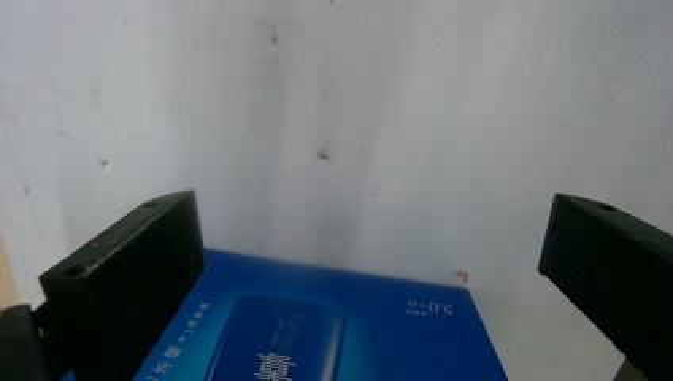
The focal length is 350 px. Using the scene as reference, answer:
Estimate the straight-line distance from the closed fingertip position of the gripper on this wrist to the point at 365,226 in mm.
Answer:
133

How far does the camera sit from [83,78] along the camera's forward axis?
0.223m

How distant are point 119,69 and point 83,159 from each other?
7.5cm

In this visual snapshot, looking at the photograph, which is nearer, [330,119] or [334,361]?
[334,361]

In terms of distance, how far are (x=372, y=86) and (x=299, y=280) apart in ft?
0.452

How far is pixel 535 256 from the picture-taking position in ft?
0.800

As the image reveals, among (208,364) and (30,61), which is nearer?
(208,364)

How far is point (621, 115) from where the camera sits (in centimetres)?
20.6

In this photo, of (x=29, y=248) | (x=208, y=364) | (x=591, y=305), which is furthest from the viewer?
(x=29, y=248)

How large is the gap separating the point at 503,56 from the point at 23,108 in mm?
315

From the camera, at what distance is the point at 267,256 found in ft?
0.855

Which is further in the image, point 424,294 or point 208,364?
point 424,294

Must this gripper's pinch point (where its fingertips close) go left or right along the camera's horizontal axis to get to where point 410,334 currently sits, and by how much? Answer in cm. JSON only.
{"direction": "right", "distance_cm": 3.4}

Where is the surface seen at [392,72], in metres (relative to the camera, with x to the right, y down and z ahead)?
(0.034, -0.071, 0.207)

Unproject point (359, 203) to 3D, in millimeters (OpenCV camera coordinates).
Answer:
(16, 9, 239)

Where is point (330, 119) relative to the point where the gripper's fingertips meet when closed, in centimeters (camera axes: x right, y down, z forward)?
(-1.3, -5.3, 10.7)

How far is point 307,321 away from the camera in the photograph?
0.660ft

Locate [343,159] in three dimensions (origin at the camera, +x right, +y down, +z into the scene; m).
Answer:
(0.004, -0.021, 0.229)

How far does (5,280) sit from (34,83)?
7.16 inches

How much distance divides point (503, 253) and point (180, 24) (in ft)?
0.855

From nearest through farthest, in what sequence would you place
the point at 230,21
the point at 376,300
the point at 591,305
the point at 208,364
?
the point at 591,305 < the point at 208,364 < the point at 230,21 < the point at 376,300

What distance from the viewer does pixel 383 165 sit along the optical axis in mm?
228

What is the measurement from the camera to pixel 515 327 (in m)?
0.267

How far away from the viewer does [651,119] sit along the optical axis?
0.206 m

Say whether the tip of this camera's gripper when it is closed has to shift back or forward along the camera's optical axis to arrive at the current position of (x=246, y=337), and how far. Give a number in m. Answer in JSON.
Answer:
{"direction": "forward", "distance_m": 0.072}

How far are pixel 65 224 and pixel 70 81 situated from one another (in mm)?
114

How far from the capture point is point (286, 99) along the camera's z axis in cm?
21.8
